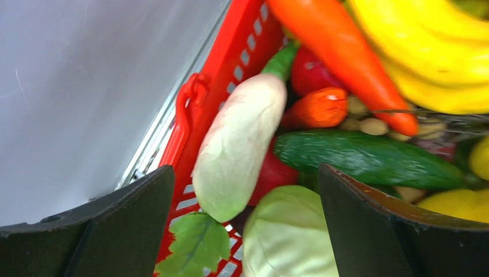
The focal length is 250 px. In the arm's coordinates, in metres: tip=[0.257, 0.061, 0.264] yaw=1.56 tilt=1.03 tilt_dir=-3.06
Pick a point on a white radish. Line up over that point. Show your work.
White radish: pixel (239, 144)
Where the gripper would land: (252, 171)
Offset right in the picture: about -0.007 m
Offset up in the picture: about 0.019 m
Picture right, in the arm's axes = (cos(yaw), sin(yaw)) = (cos(1.56), sin(1.56)) = (0.011, 1.000)
Picture up, in the arm's axes = (-sin(yaw), cos(yaw)) = (-1.000, 0.011)
Move = offset right * picture right + offset up * picture up = -0.007 * (0.011, 1.000) + 0.019 * (-1.000, 0.011) = (-0.019, -0.007) m
New position = tip + move = (0.257, 0.061) + (-0.019, -0.007) = (0.238, 0.054) m
Distance to move = sqrt((-0.019)^2 + (-0.007)^2) = 0.02025 m
Already lined up (within 0.02 m)? 0.02025 >= 0.02, so no
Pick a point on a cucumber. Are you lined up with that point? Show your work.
Cucumber: pixel (364, 159)
Where the gripper would land: (252, 171)
Offset right in the picture: about 0.090 m
Offset up in the picture: about 0.009 m
Picture right, in the arm's axes = (cos(yaw), sin(yaw)) = (cos(1.56), sin(1.56)) = (0.011, 1.000)
Picture up, in the arm's axes = (-sin(yaw), cos(yaw)) = (-1.000, 0.011)
Move = offset right * picture right + offset up * picture up = 0.090 * (0.011, 1.000) + 0.009 * (-1.000, 0.011) = (-0.008, 0.090) m
New position = tip + move = (0.257, 0.061) + (-0.008, 0.090) = (0.249, 0.151) m
Distance to move = sqrt((-0.008)^2 + 0.090^2) = 0.090 m
Lined up (within 0.02 m)? 0.090 >= 0.02, so no
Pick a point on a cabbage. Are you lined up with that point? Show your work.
Cabbage: pixel (285, 236)
Where the gripper would land: (252, 171)
Offset right in the picture: about 0.023 m
Offset up in the picture: about -0.042 m
Picture right, in the arm's axes = (cos(yaw), sin(yaw)) = (cos(1.56), sin(1.56)) = (0.011, 1.000)
Picture up, in the arm's axes = (-sin(yaw), cos(yaw)) = (-1.000, 0.011)
Move = offset right * picture right + offset up * picture up = 0.023 * (0.011, 1.000) + (-0.042) * (-1.000, 0.011) = (0.042, 0.023) m
New position = tip + move = (0.257, 0.061) + (0.042, 0.023) = (0.299, 0.084) m
Distance to move = sqrt(0.042^2 + 0.023^2) = 0.048 m
Lined up (within 0.02 m)? 0.048 >= 0.02, so no
